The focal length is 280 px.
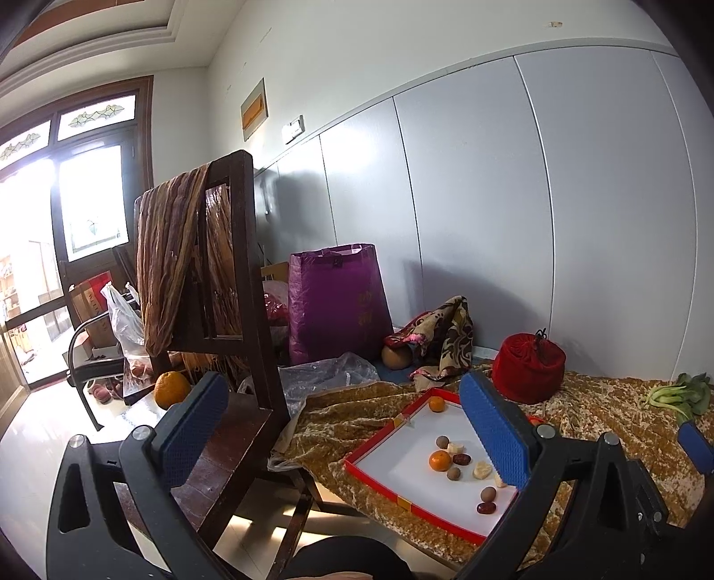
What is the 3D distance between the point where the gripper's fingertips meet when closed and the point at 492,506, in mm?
347

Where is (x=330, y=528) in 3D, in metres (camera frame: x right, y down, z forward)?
(-0.036, 0.649, 0.549)

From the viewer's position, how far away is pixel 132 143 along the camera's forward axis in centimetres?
163.4

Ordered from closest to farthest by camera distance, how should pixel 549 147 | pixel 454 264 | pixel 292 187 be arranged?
pixel 549 147
pixel 454 264
pixel 292 187

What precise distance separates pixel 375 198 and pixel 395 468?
747 mm

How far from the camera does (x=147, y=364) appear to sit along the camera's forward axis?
61.3cm

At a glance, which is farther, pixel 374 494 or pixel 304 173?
pixel 304 173

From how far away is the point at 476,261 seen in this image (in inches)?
25.00

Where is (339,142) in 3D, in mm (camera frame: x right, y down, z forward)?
(-14, -540, 880)

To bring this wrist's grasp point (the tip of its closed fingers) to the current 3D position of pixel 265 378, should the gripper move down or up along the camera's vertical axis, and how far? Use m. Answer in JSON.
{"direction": "down", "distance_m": 0.115}

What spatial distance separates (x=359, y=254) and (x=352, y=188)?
0.403 metres

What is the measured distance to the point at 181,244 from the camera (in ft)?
1.575

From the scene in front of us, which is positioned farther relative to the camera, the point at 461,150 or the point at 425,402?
the point at 461,150

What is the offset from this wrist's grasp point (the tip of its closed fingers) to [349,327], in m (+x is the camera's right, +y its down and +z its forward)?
(0.015, 0.045, 0.512)

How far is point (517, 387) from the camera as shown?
44.7 cm

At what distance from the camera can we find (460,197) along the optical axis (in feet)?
2.026

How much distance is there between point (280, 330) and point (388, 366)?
0.315 meters

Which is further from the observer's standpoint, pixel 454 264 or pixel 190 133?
pixel 190 133

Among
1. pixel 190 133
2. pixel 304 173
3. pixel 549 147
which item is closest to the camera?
pixel 549 147

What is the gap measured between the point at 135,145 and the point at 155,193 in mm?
2128

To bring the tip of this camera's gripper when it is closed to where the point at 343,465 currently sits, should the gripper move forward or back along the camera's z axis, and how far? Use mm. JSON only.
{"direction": "forward", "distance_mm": 265}

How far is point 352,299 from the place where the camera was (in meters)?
0.625

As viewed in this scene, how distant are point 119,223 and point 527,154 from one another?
106.90 inches

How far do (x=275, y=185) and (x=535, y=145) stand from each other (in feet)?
3.929

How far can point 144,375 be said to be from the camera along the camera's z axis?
607mm

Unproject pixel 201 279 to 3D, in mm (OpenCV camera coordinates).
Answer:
(-278, -27, 487)

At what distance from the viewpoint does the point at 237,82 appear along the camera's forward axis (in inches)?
55.53
